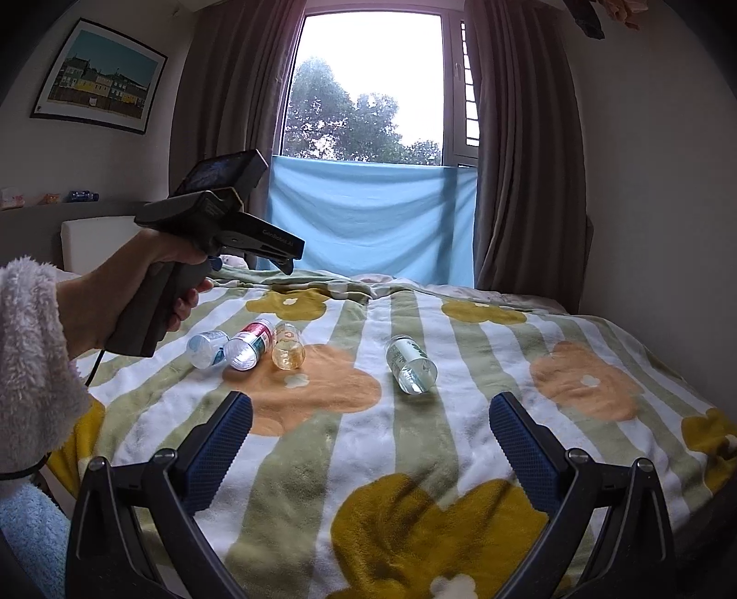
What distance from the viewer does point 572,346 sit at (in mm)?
527

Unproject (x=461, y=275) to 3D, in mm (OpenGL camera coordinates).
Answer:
(458, 194, -1334)

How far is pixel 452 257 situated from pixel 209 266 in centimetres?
126.0

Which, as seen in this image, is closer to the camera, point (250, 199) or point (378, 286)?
point (378, 286)

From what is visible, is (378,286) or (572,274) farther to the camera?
(572,274)

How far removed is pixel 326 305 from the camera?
787 mm

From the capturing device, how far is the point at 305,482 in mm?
240

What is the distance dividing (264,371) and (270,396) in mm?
88

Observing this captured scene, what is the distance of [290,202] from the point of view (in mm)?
1293

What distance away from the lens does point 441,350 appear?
573 mm

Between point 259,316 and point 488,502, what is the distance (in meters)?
0.65

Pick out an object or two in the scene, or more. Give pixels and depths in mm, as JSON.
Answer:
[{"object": "blue-labelled bottle", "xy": [207, 348], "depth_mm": 417}]

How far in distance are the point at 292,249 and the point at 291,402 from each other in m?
0.22

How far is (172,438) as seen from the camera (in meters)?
0.26

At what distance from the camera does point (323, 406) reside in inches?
14.84

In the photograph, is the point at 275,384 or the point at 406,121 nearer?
the point at 275,384

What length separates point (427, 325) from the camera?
2.166 feet

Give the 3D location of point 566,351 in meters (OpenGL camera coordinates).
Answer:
(0.443, -0.081, -0.517)
